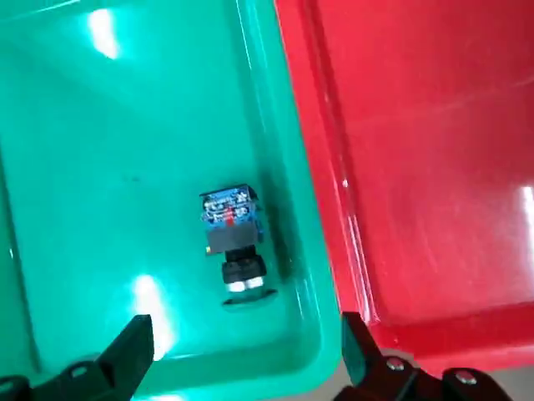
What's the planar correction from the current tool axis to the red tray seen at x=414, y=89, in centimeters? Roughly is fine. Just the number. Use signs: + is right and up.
11, 12

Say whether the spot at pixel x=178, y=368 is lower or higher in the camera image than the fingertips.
lower

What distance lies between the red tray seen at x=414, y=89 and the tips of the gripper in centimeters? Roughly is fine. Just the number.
19

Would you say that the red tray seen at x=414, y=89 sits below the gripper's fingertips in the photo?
no

